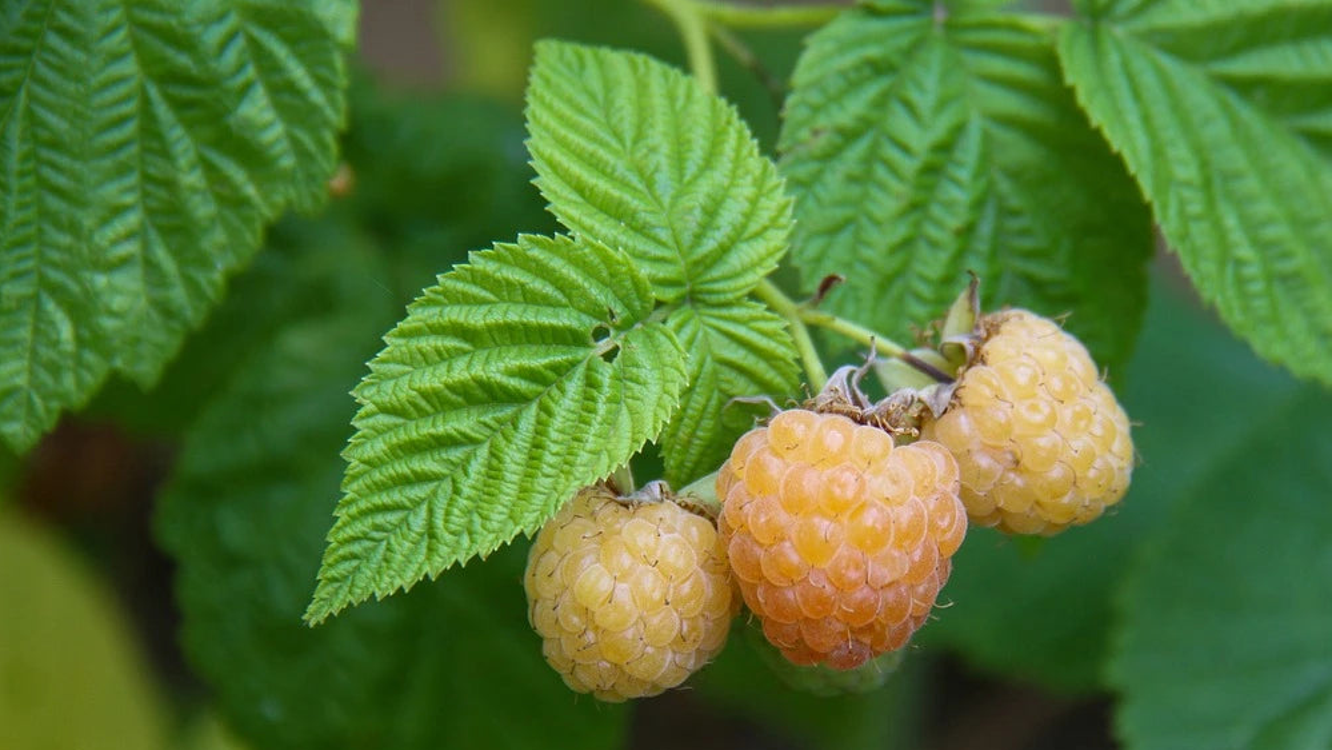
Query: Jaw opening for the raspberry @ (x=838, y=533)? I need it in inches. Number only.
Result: 0.7
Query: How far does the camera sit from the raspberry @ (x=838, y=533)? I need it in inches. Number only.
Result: 6.3
